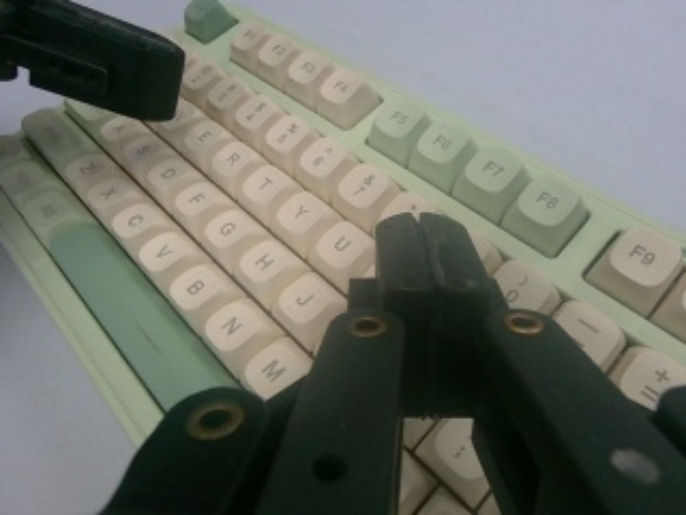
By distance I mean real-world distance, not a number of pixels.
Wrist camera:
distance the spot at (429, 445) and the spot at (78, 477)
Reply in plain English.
10.9 centimeters or so.
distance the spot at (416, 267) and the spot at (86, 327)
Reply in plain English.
11.2 centimeters or so.
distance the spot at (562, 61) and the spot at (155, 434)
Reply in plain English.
23.5 centimeters or so.
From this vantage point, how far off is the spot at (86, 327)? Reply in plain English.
It's 14.8 centimeters away.
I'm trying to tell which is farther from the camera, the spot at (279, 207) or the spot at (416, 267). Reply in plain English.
The spot at (279, 207) is further away.
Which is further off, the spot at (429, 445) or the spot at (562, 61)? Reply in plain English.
the spot at (562, 61)
